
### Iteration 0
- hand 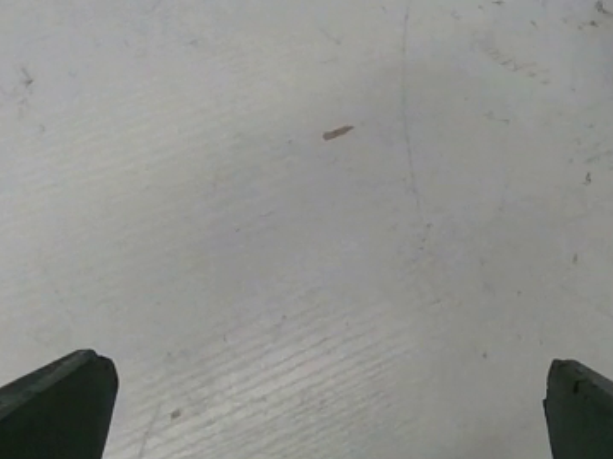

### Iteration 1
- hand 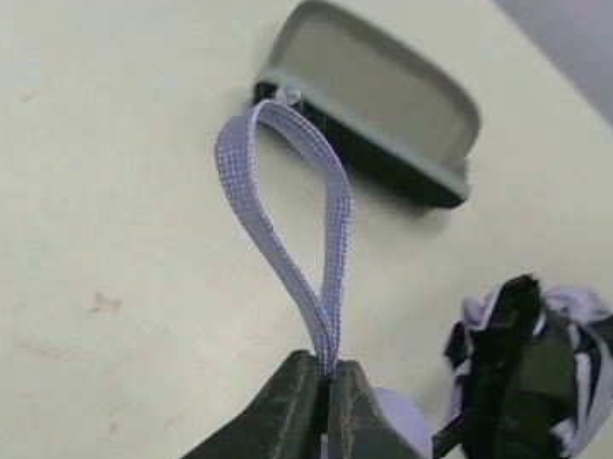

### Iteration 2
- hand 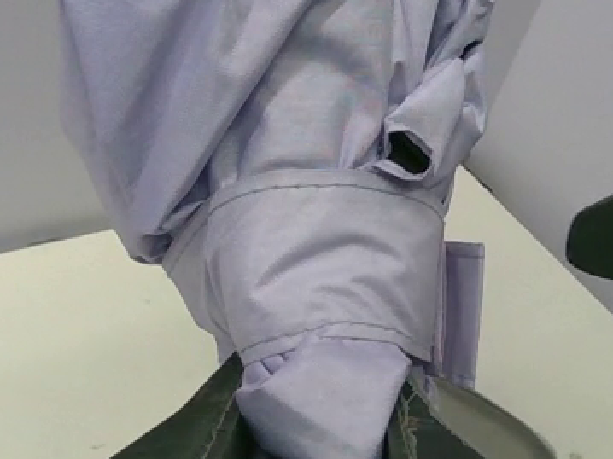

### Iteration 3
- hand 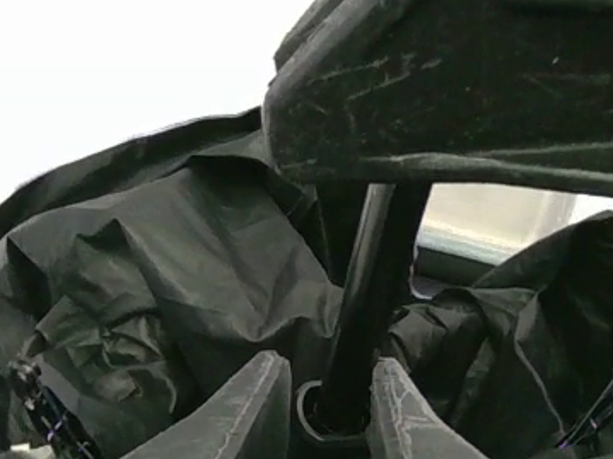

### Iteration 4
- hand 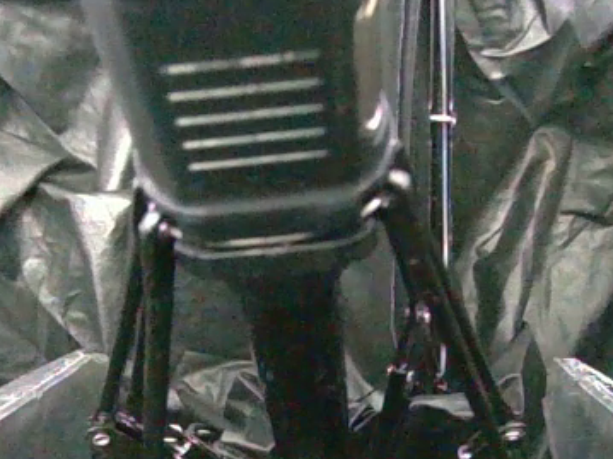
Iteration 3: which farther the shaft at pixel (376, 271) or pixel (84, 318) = pixel (84, 318)
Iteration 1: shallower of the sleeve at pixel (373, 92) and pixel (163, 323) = pixel (163, 323)
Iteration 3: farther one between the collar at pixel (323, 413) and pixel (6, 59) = pixel (6, 59)
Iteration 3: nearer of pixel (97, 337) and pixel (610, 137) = pixel (610, 137)
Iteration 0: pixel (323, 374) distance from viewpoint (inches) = 10.5
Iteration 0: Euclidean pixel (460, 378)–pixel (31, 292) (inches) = 6.3
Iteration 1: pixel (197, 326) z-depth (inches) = 17.8
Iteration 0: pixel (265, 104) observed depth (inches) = 11.8
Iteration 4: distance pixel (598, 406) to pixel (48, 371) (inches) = 3.6
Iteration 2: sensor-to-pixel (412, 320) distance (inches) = 4.8
